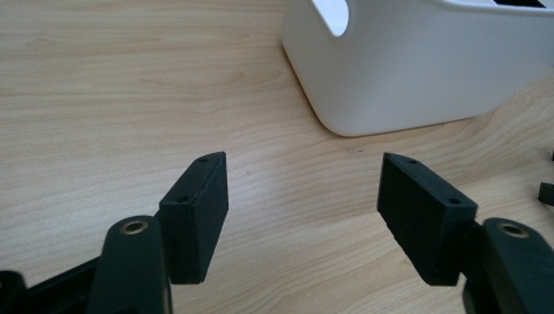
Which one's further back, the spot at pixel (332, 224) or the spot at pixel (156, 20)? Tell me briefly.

The spot at pixel (156, 20) is the more distant one.

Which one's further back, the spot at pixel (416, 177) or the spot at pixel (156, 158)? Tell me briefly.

The spot at pixel (156, 158) is the more distant one.

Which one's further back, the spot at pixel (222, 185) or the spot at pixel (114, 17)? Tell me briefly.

The spot at pixel (114, 17) is the more distant one.

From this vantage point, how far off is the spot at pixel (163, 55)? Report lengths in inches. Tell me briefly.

The camera is 11.2 inches from the spot at pixel (163, 55).

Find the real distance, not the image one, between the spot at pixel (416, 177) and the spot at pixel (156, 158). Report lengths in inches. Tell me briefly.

Roughly 7.8 inches.

